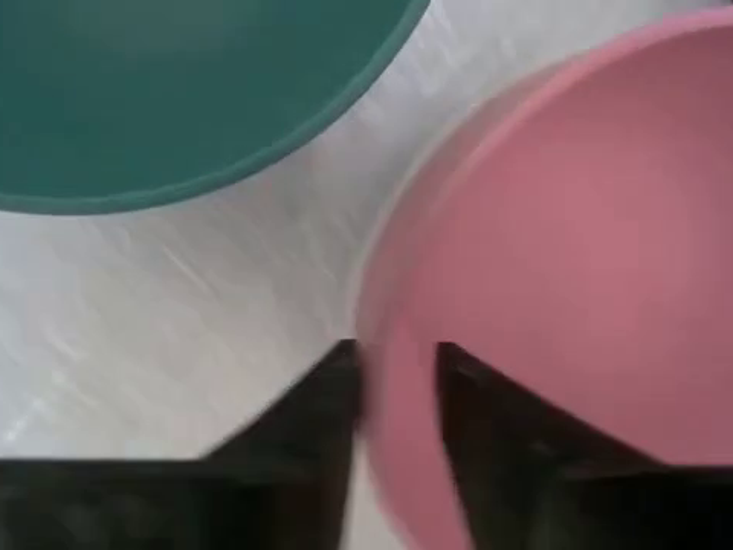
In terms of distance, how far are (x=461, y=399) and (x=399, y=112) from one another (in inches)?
5.32

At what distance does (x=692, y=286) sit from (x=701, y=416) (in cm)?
4.3

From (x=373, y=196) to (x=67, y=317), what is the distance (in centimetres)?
12.6

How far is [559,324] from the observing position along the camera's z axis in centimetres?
16.9

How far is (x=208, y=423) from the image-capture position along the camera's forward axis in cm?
20.6

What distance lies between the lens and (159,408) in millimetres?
199

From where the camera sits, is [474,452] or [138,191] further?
[138,191]

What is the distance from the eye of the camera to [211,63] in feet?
0.529

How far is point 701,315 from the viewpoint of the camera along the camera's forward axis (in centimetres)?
16.7

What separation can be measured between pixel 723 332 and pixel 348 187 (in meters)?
0.138

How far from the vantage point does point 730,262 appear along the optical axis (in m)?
0.160

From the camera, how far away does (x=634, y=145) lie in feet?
0.476

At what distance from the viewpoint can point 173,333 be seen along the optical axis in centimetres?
19.2

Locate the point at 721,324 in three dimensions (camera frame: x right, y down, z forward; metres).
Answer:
(0.117, 0.016, 0.165)

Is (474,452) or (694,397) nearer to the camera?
(474,452)

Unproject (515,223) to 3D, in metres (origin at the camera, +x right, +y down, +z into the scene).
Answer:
(0.046, -0.016, 0.156)

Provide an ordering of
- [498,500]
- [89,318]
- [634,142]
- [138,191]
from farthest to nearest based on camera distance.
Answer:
[89,318]
[634,142]
[138,191]
[498,500]

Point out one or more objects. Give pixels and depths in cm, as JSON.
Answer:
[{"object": "large pale pink bowl", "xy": [620, 246], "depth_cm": 16.4}]
